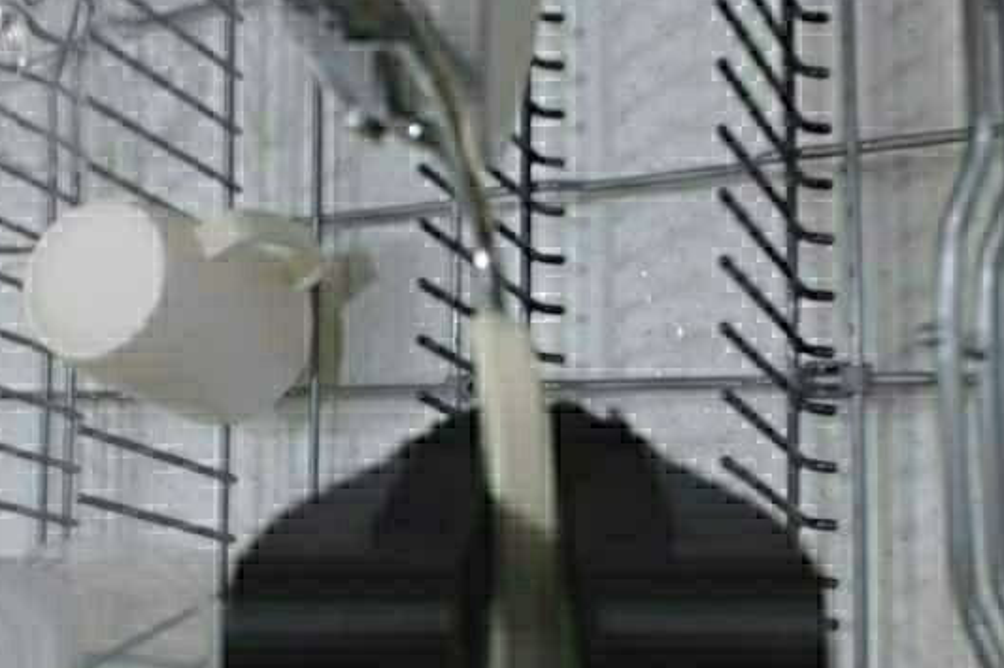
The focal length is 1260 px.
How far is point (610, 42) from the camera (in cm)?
43.9
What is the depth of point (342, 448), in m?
0.49
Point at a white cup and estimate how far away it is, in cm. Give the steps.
Position in the image: (155, 304)
Opposite edges: (36, 245), (310, 343)
Size in the image = sqrt((310 - 36)**2 + (343 - 245)**2) = 291 px
Physical size ~ 10.3 cm
Depth = focal length * physical size / size in the image = 1260 * 10.3 / 291 = 44.6 cm
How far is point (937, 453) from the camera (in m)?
0.37
